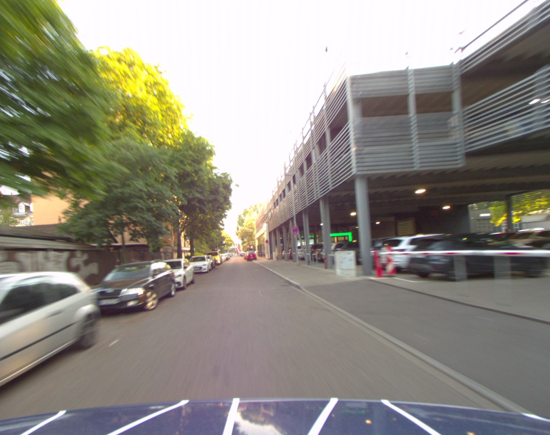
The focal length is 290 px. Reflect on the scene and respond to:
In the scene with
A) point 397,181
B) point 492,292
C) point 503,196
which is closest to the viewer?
point 492,292

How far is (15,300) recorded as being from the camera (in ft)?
10.8

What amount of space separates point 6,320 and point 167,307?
5.77 meters

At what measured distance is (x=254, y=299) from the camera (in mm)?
9695

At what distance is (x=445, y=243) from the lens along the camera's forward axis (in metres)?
10.3

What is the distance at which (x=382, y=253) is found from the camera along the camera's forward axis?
13.5m

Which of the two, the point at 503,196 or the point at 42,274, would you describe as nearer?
the point at 42,274

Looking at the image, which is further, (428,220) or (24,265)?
(428,220)

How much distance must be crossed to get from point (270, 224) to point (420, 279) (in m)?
33.6

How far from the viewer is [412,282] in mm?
11143

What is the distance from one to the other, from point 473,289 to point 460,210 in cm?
3107

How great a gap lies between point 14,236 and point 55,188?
19.5 ft

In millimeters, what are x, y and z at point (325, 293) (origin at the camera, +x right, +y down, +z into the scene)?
(1714, 2689, 10267)

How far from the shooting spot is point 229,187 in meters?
25.6

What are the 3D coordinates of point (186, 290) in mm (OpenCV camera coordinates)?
(-4168, 3407, 12768)

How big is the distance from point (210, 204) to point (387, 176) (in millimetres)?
11929

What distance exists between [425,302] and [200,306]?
6.22m

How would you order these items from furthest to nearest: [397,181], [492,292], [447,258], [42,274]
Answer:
[397,181] > [42,274] > [492,292] > [447,258]

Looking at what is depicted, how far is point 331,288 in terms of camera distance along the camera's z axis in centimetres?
1102

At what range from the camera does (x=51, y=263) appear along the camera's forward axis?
382 inches

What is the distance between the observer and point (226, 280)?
653 inches

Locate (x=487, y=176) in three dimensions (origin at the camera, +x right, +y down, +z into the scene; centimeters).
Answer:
(1249, -226, 1972)

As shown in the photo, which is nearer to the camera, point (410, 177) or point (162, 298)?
point (162, 298)
